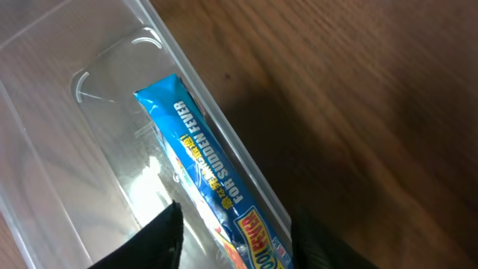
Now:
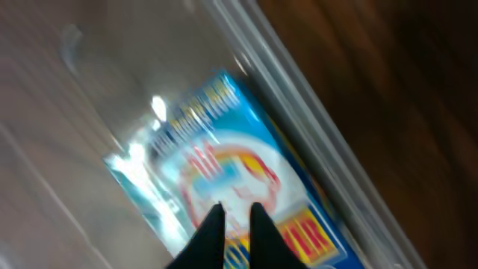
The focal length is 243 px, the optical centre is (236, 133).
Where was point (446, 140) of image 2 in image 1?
[359, 156]
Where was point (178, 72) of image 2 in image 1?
hidden
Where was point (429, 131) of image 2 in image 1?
[346, 149]
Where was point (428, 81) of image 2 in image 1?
[340, 111]
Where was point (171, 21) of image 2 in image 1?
[153, 66]
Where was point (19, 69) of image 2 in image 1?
[38, 97]
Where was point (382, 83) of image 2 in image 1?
[306, 111]
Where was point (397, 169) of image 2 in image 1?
[324, 180]
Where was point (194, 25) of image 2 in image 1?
[169, 69]
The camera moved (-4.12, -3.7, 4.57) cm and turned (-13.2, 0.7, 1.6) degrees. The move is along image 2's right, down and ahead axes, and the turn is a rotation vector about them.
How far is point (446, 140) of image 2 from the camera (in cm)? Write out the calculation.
Match in image 1: (359, 156)
Lens distortion: small
Corrected for the turn = (359, 156) rotated by (13.2, -0.7, -1.6) degrees = (356, 96)
Disparity in x = 356 - 446 = -90 px
Pixels from centre = 356 - 236 = 120 px
Depth = (focal length * move right - pixels from centre * move ahead) / disparity = (243 * (-4.12) - 120 * 4.57) / (-90) = (-1001.16 - 548.4) / (-90) = -1549.56 / (-90) = 17.2 cm
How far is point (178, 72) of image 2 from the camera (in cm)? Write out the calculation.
Match in image 1: hidden, so can't triangulate
Estimated depth: about 17.5 cm
